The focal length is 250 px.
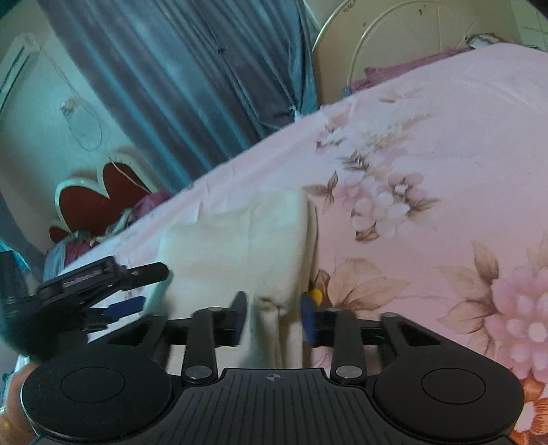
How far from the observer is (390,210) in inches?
8.91

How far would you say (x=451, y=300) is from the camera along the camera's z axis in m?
0.142

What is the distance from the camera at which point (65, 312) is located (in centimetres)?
15.2

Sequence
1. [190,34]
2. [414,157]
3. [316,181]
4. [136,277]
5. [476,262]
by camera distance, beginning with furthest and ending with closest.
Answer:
[190,34] > [316,181] > [414,157] > [136,277] > [476,262]

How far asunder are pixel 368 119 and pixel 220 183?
27.7 cm

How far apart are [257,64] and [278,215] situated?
138.6 cm

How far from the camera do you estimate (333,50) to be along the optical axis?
1170 millimetres

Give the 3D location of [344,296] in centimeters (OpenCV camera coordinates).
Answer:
(5.7, 4.8, 19.6)

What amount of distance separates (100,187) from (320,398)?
208.3cm

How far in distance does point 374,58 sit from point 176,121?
128.4 centimetres

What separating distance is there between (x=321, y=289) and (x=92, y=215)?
215.8cm

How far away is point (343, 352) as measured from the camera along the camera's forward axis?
0.219 ft

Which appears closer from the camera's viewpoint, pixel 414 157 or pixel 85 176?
pixel 414 157

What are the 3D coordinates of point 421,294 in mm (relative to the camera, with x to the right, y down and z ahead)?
(108, 42, 159)

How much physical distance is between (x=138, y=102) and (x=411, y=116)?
153.6 centimetres

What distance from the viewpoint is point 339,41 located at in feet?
3.720

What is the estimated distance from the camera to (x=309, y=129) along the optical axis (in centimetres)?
42.1

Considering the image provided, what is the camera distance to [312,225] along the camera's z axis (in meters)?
0.252

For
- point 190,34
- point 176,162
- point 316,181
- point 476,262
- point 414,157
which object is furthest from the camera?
point 176,162

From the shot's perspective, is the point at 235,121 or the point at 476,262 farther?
the point at 235,121

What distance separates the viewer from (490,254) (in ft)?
0.461

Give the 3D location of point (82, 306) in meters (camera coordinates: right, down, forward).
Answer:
(-0.161, 0.059, 0.165)

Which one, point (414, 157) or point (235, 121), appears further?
point (235, 121)
